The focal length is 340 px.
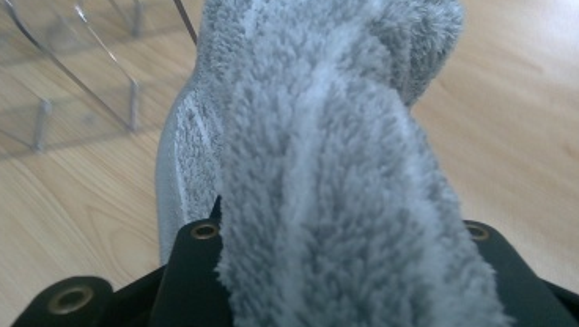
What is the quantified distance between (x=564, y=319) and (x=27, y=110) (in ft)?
1.187

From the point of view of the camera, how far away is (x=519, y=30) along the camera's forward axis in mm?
271

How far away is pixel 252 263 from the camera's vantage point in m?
0.063

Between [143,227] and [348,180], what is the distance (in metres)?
0.211

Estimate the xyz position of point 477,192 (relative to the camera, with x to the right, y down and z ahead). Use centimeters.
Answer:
(12.4, 1.9, 22.5)

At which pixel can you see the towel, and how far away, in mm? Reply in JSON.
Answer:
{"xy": [324, 172], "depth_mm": 64}

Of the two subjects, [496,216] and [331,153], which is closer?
[331,153]

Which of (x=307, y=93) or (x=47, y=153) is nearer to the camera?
(x=307, y=93)

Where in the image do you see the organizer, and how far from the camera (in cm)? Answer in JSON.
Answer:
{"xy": [49, 85], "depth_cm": 29.6}

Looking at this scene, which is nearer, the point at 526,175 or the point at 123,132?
the point at 526,175

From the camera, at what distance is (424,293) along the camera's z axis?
0.057m

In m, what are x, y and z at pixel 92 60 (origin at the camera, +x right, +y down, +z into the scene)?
(-0.178, -0.093, 0.302)

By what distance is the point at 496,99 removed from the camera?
0.250 metres

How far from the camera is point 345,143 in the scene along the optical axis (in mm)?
66

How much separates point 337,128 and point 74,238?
9.54 inches

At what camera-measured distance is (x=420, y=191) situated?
6.4 centimetres

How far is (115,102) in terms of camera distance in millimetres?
281

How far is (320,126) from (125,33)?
0.312 m

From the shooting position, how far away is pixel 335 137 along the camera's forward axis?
2.62 inches
